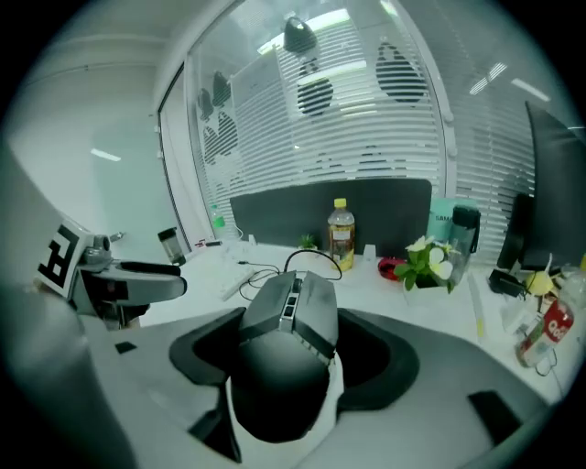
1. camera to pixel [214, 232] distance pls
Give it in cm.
92.2 centimetres
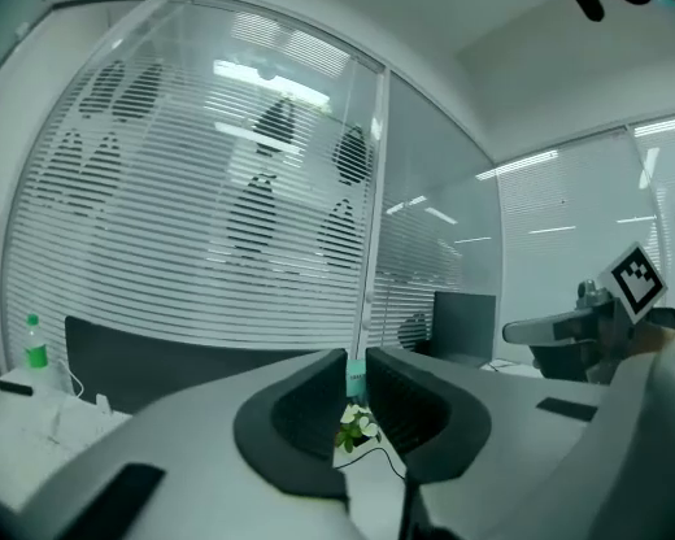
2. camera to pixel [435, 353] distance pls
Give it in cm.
59.4 centimetres
